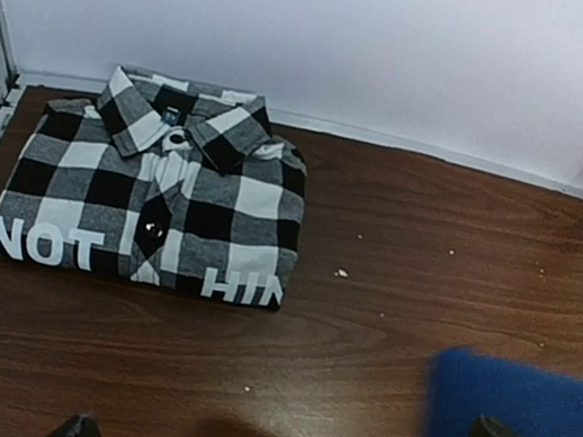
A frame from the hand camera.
**Which has the lower depth value, point (169, 408) or point (50, 97)?**
Point (169, 408), I think.

**need distance point (135, 287) to point (169, 408)**
approx 10 centimetres

**Give the range difference of point (444, 330) relative to point (135, 287).**
Close to 6 centimetres.

